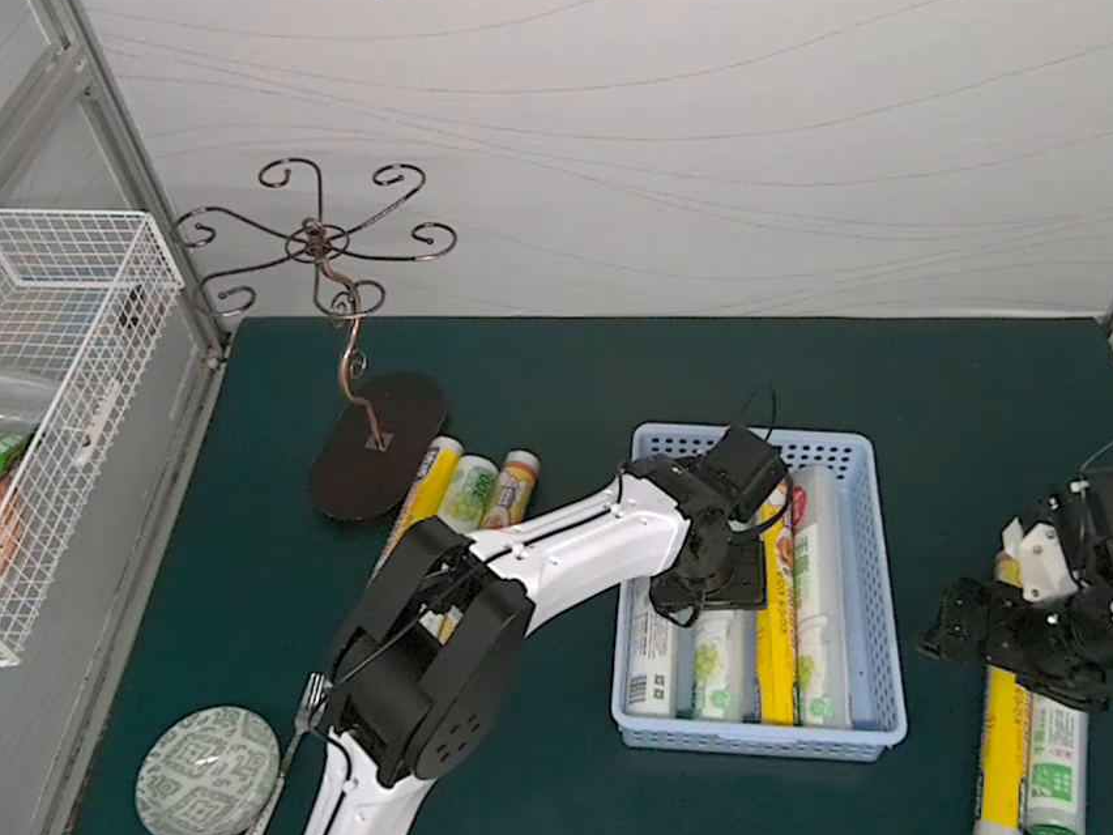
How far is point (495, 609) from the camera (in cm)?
53.2
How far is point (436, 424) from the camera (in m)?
1.11
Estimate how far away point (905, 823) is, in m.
0.84
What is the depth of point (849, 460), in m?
1.04
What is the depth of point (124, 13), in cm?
93.9
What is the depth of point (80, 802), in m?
0.85
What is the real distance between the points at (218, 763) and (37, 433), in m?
0.38
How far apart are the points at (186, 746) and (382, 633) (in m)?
0.42
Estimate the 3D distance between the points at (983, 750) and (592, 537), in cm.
48.0
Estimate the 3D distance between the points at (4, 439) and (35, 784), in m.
0.46
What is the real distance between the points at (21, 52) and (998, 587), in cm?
97.7
